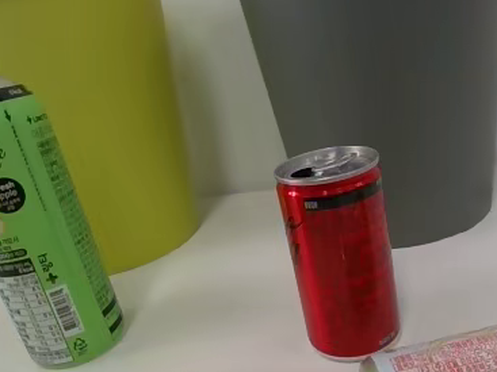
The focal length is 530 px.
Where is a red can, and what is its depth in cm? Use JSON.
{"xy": [340, 253], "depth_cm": 25.7}
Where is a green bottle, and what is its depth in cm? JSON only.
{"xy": [31, 227], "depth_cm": 29.1}
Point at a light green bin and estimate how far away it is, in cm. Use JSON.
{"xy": [99, 106], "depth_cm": 39.4}
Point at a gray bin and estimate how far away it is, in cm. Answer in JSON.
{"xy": [377, 46], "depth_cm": 33.2}
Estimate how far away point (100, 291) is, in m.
0.334
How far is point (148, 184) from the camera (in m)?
0.442
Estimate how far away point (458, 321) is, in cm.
30.0
